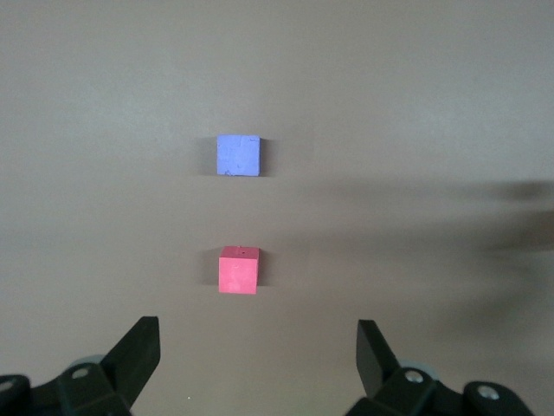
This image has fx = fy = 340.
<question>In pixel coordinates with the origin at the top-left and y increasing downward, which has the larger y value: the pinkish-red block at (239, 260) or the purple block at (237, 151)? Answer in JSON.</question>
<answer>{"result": "the pinkish-red block"}</answer>
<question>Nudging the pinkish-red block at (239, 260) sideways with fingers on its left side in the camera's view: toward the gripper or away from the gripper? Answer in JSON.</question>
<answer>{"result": "toward the gripper"}</answer>
